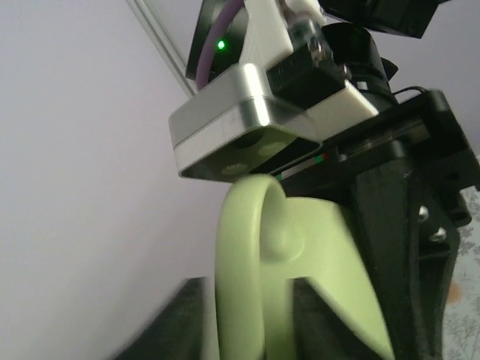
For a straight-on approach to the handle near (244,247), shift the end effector 0.0 in left and 0.7 in up.
